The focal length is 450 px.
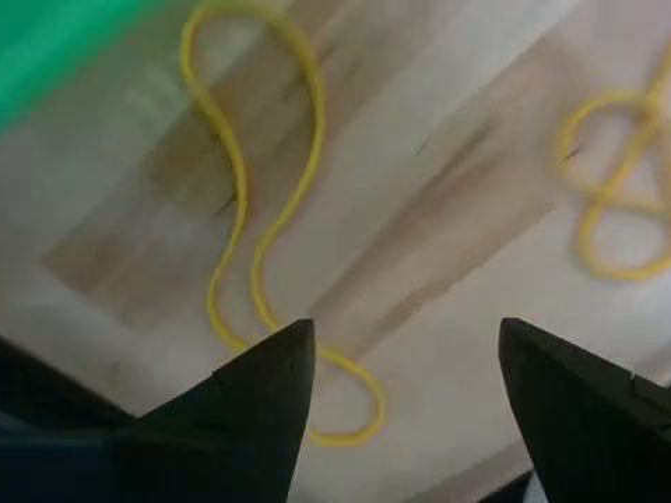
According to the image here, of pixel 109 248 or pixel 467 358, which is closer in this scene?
pixel 109 248

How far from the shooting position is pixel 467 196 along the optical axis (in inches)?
5.04

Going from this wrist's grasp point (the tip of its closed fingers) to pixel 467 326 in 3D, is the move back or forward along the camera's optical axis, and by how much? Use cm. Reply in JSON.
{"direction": "forward", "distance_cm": 4.1}

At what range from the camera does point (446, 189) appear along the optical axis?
12.7cm

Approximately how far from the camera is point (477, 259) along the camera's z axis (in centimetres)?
13.8

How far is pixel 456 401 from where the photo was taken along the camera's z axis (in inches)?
6.50

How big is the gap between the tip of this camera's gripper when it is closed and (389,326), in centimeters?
4.0

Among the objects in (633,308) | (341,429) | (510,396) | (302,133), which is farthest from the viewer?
(341,429)

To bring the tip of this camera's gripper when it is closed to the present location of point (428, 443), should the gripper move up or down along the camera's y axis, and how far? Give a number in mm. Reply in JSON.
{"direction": "down", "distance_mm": 56}

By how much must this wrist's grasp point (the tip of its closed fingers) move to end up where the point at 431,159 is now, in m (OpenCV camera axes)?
(0.008, -0.045, 0.015)

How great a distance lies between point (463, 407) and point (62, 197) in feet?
0.481

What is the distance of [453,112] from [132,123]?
82 mm

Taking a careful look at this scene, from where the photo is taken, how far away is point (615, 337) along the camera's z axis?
6.05 inches

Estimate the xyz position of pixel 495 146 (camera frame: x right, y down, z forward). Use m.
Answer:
(0.044, -0.029, 0.122)

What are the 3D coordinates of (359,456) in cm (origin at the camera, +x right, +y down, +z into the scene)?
(1.0, 8.0, 17.6)

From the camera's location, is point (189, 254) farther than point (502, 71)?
Yes

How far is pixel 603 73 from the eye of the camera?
11.3 centimetres

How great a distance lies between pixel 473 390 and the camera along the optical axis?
163mm

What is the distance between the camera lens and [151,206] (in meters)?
0.127

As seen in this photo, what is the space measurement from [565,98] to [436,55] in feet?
0.122

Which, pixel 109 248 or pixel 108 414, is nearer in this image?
pixel 109 248

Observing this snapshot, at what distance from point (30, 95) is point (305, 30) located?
0.223ft

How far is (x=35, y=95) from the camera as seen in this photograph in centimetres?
11.4

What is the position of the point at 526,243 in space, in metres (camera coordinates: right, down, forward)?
(0.059, -0.002, 0.136)

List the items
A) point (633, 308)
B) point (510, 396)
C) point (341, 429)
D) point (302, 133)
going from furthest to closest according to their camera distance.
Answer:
point (341, 429) → point (633, 308) → point (302, 133) → point (510, 396)

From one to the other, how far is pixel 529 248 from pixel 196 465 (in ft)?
0.386

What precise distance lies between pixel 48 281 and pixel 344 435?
4.37 inches
